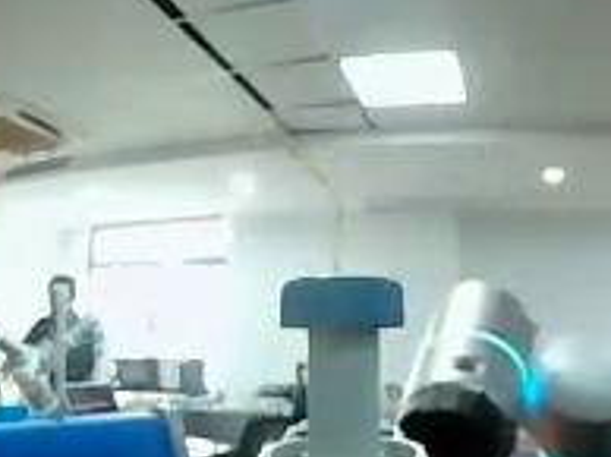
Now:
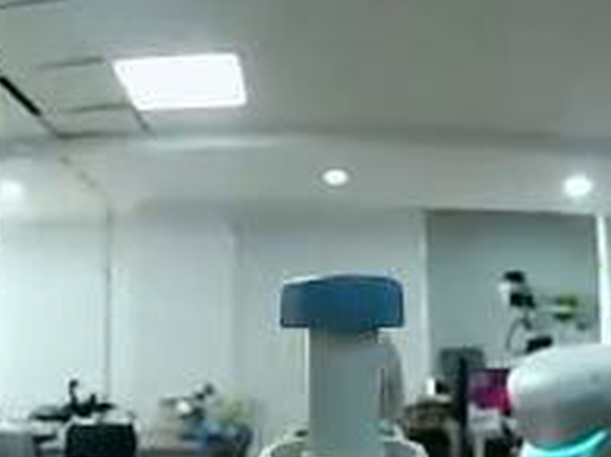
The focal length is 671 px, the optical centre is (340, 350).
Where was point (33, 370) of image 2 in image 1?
[263, 355]
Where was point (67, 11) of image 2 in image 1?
[296, 11]
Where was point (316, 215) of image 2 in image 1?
[536, 213]
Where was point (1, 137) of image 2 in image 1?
[235, 132]
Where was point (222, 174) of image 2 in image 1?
[445, 171]
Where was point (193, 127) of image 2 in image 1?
[417, 124]
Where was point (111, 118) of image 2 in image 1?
[340, 114]
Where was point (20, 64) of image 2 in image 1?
[254, 62]
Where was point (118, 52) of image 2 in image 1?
[345, 50]
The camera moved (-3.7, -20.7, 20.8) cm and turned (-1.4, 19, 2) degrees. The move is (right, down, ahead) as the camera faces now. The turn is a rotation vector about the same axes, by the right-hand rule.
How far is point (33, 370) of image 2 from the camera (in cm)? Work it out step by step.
In image 1: (263, 355)
Lens distortion: too large to triangulate
Depth by eye ≈ 507.7 cm
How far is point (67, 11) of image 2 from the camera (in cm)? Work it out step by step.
In image 1: (296, 11)
Lens distortion: too large to triangulate
Depth by eye ≈ 224.1 cm
